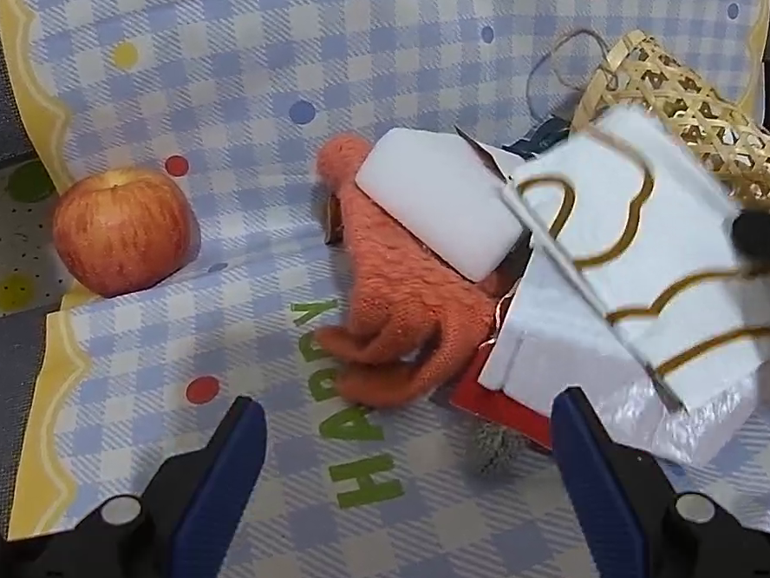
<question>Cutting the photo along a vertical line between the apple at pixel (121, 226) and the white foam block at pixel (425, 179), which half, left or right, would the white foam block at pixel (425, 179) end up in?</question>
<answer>right</answer>
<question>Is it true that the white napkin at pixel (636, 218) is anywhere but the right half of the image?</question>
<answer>no</answer>
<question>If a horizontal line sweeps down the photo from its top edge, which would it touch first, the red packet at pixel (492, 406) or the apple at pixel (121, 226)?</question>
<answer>the apple</answer>
